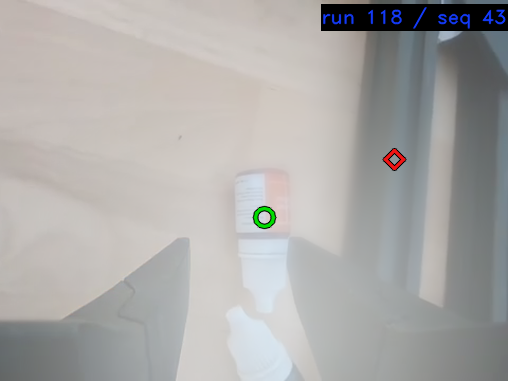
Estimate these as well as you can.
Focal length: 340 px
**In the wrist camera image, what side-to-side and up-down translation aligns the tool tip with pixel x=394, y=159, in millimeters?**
right by 63 mm, up by 21 mm

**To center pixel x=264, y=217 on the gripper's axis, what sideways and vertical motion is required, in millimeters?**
right by 9 mm, up by 7 mm

